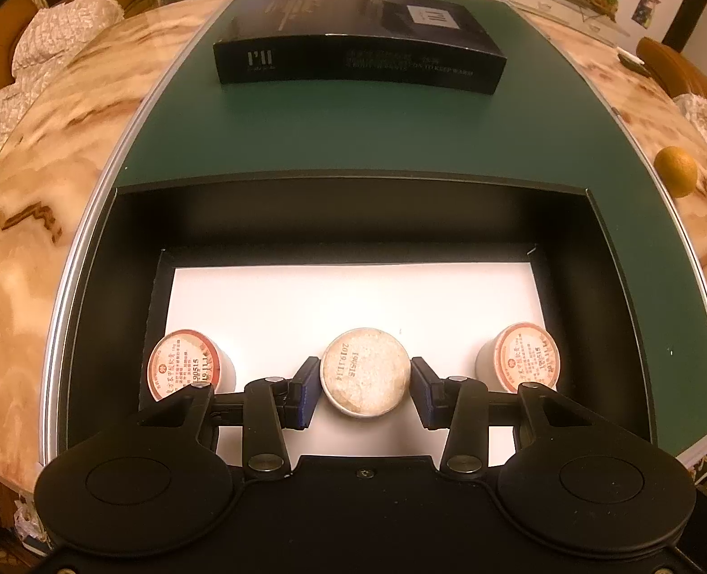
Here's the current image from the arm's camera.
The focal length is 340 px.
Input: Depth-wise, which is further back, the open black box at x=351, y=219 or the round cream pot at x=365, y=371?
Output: The open black box.
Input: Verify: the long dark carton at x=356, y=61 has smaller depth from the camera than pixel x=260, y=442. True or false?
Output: False.
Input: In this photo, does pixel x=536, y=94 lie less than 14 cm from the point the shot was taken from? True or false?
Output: False.
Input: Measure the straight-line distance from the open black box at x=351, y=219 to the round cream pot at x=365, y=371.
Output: 0.079 m.
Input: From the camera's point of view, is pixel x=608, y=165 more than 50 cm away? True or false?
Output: False.
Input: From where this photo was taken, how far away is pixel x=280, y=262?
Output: 0.185 m.
